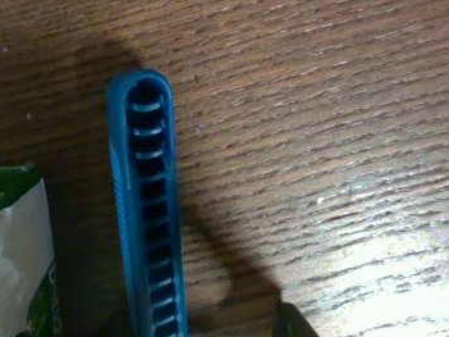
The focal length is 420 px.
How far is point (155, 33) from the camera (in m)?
0.081
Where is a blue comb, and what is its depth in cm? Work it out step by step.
Position in the image: (141, 96)
Edges: (120, 243), (180, 239)
Span in pixels = sqrt((180 - 120)^2 + (243 - 239)^2) = 60 px
Physical span: about 1.2 cm
Depth = focal length * physical span / span in pixels = 420 * 1.2 / 60 = 8.4 cm
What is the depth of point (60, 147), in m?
0.085
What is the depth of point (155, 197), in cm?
8.1
